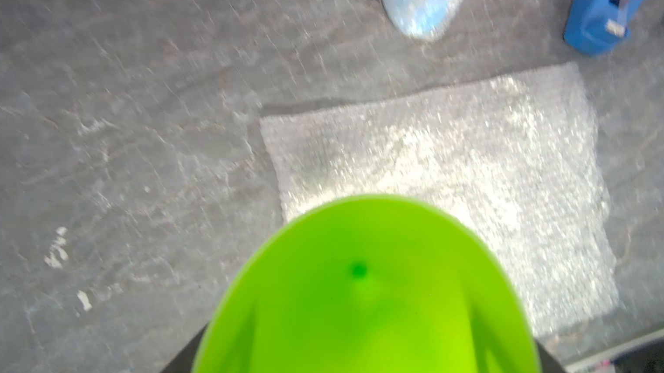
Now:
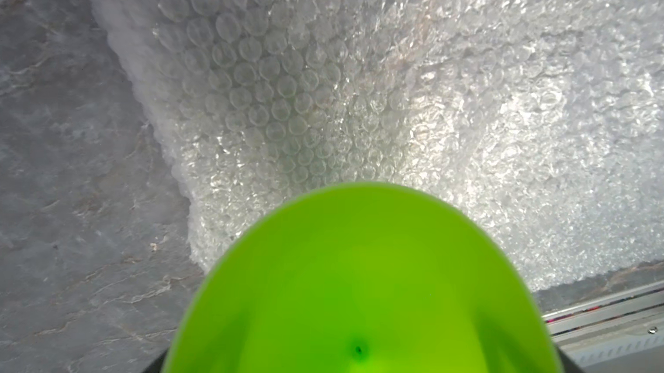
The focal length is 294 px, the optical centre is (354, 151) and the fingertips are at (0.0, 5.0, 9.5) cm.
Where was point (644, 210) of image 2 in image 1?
[544, 280]
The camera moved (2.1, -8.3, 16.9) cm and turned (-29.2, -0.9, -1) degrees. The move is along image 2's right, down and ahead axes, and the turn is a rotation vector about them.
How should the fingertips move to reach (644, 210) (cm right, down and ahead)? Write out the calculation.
Match in image 1: (544, 280)
Lens distortion: small
With the camera's turn undone = (544, 280) rotated by (29.2, 0.9, 1) degrees = (534, 126)
Parallax in x = 534 - 644 = -110 px
Pixels from centre = 534 - 354 = 180 px
Depth = (focal length · move right - pixels from centre · move ahead) / parallax = (294 · 2.1 - 180 · 16.9) / (-110) = (617.4 - 3042) / (-110) = -2424.6 / (-110) = 22.0 cm
Right of the camera ≈ 21.8 cm
Down from the camera ≈ 4.2 cm
Offset = (right, down, depth) - fingertips = (21.8, 4.2, 22.0) - (0.0, 5.0, 9.5) = (21.8, -0.8, 12.5) cm
Between the fingers? no
